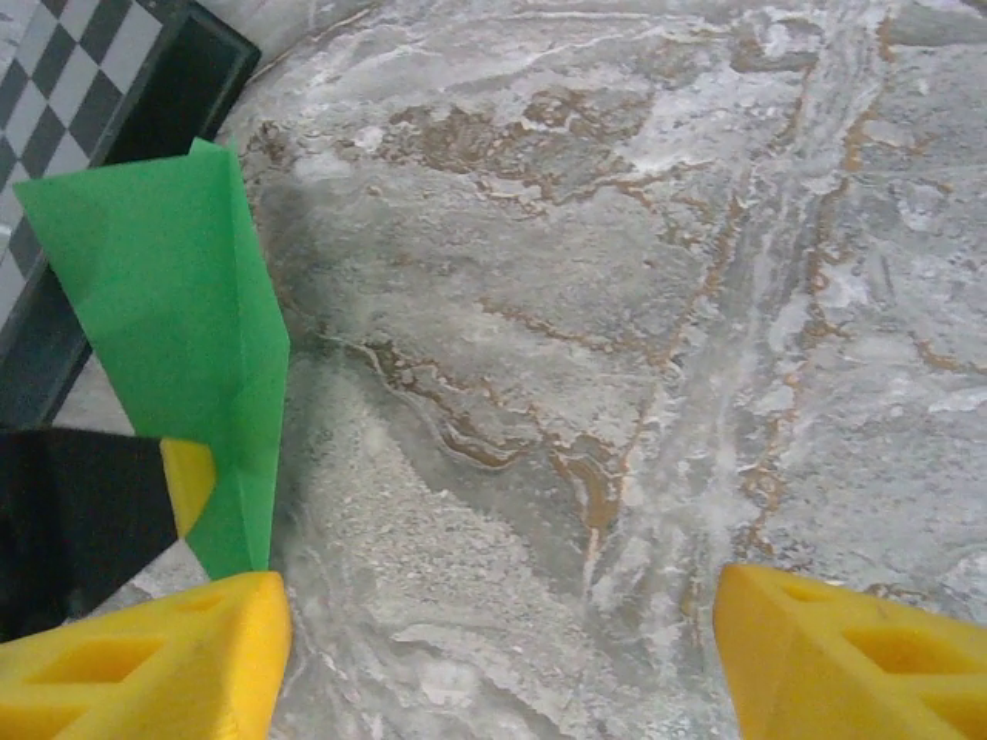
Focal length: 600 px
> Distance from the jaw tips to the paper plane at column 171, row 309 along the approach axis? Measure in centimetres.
14.1 cm
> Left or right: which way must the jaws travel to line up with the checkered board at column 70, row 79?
left
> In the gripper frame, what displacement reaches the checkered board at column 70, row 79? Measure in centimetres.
left 24.6 cm, up 7.7 cm, forward 31.5 cm
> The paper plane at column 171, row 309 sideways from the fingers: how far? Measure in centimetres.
left 12.0 cm
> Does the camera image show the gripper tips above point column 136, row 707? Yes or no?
yes
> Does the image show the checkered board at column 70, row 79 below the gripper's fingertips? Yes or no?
no
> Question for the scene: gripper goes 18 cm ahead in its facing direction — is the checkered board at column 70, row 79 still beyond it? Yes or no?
yes
